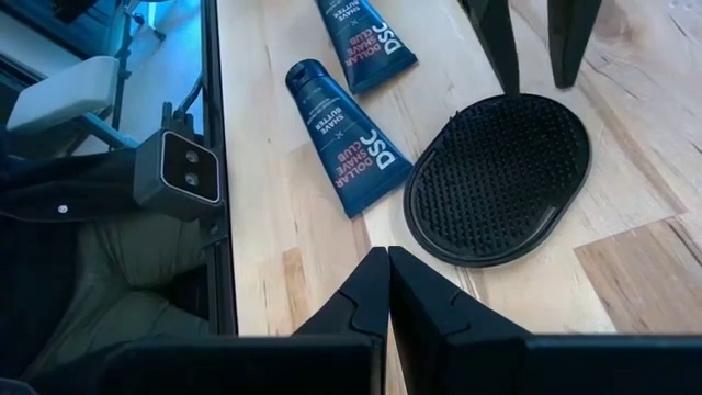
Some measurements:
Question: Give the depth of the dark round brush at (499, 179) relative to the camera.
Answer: approximately 17.3 centimeters

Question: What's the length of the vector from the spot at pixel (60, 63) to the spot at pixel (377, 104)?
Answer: approximately 262.3 centimeters

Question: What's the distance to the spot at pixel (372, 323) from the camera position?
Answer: approximately 6.1 centimeters

